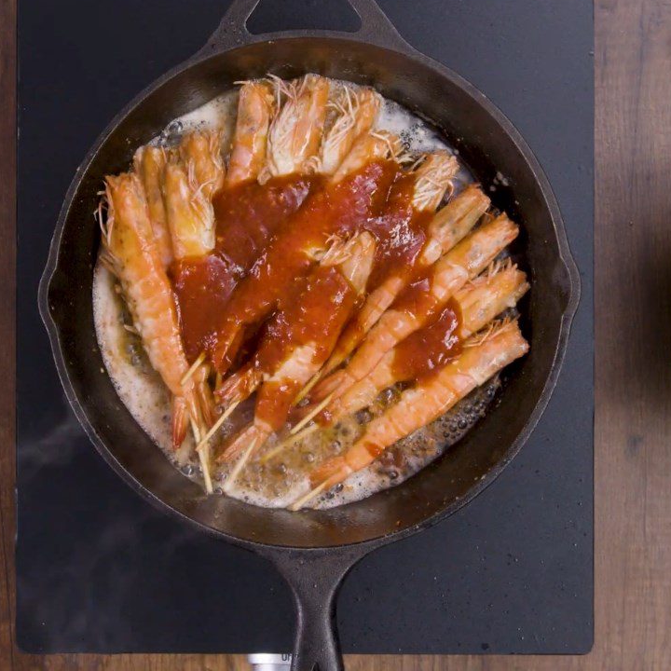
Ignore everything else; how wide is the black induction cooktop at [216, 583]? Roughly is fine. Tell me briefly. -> Around 32 cm, I'd say.
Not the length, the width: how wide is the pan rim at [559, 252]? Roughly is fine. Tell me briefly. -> Just about 27 cm.
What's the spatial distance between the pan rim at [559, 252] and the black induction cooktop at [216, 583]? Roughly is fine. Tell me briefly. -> About 27 cm apart.
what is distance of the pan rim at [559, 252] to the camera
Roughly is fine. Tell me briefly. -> The pan rim at [559, 252] sits about 60 cm away.
